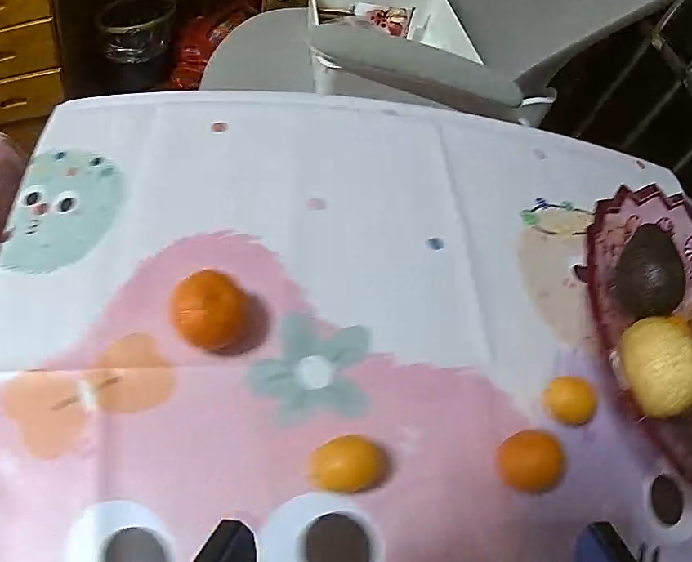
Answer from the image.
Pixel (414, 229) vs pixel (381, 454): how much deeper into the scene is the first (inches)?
around 3.7 in
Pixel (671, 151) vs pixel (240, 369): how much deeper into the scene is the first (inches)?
around 14.3 in
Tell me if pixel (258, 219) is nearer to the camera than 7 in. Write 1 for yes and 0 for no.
0
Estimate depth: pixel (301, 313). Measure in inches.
around 12.3 in
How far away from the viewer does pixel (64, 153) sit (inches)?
around 13.9 in
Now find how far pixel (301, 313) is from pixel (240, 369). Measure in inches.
around 2.1 in
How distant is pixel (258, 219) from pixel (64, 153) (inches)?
around 7.1 in
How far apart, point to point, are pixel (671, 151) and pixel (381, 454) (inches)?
around 27.0 in
